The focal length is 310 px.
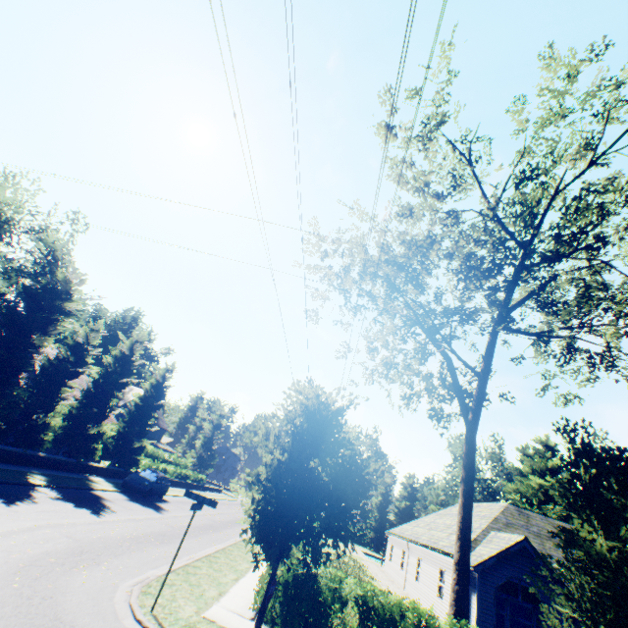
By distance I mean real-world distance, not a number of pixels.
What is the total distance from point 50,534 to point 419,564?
24.7 metres

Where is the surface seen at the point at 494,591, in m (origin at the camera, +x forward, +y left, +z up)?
(16.02, -9.18, -14.14)

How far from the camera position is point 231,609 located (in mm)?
9055

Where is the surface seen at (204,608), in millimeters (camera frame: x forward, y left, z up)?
(8492, 2959, -7975)

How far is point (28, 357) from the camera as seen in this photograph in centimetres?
1684

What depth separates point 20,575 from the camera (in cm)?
698

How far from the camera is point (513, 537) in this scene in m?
17.3

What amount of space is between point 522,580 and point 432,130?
2248 cm

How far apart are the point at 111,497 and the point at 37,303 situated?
12062 mm

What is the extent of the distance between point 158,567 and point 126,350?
1975 centimetres

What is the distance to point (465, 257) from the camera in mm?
16250

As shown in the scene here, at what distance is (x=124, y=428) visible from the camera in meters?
28.2

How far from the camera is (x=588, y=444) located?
8.50 m

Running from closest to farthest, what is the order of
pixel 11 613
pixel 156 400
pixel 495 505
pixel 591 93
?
pixel 11 613 < pixel 591 93 < pixel 495 505 < pixel 156 400

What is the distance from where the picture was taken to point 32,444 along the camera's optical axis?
1855cm

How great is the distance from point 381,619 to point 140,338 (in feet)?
82.8

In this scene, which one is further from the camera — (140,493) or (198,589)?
(140,493)

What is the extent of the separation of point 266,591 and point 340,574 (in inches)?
160

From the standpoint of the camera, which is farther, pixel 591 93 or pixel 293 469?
pixel 591 93

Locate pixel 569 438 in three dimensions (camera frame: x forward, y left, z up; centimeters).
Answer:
(871, -709, -344)

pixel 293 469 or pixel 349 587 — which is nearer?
pixel 293 469

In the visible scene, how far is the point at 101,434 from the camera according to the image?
2273 cm

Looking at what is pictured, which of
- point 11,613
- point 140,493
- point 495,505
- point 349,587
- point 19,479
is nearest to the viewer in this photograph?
point 11,613
